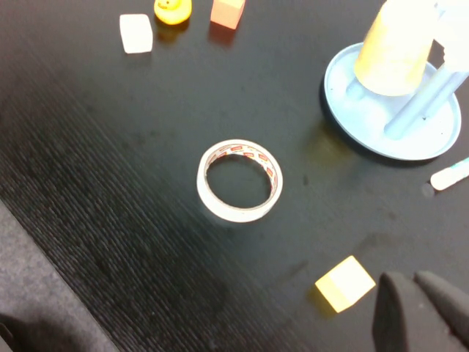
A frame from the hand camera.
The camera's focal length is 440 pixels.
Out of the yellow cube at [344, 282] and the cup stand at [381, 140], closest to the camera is the yellow cube.
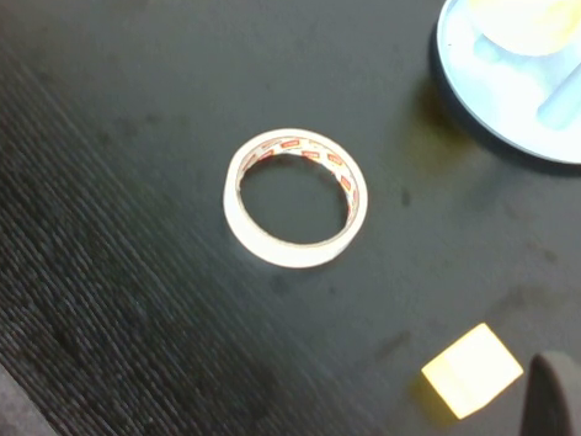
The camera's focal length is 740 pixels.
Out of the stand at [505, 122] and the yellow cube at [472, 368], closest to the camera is the yellow cube.
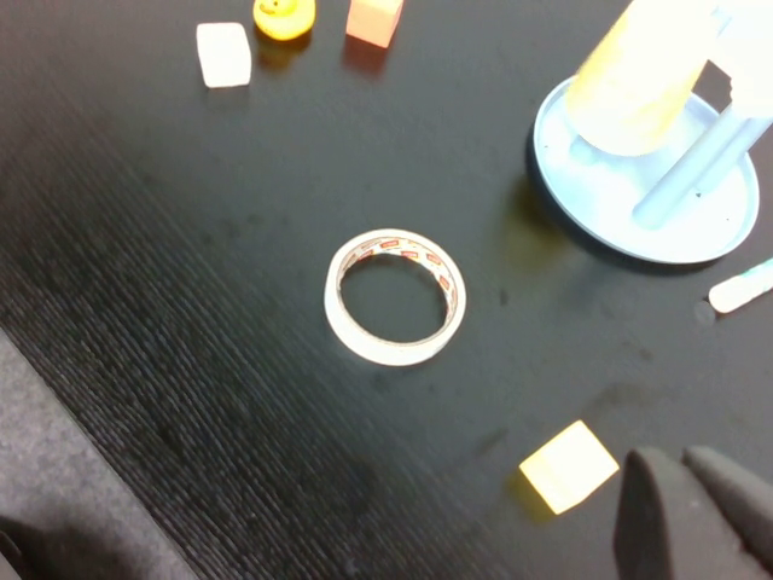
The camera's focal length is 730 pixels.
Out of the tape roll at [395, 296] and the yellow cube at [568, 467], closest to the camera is the yellow cube.
